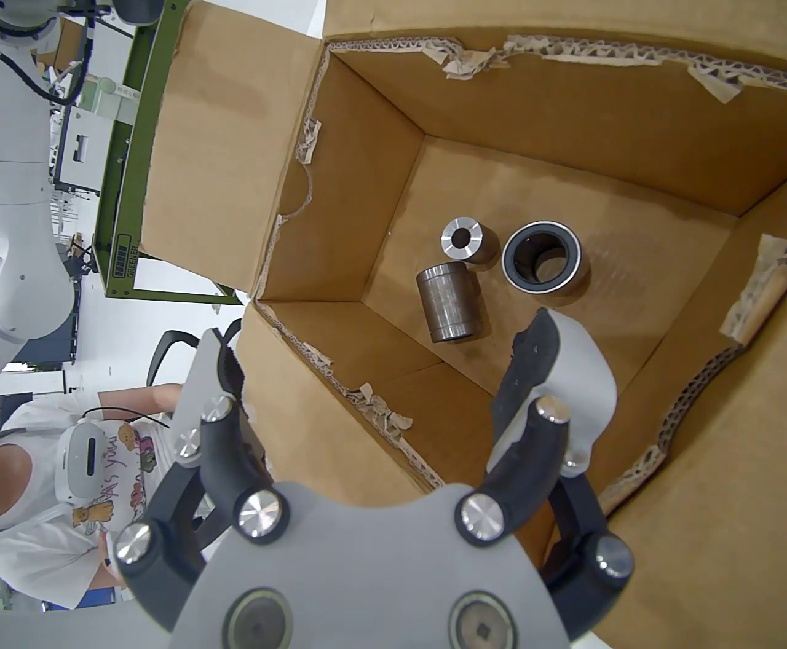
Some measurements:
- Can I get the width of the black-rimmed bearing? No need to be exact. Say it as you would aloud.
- two inches
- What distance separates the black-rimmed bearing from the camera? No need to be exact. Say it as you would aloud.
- nine inches
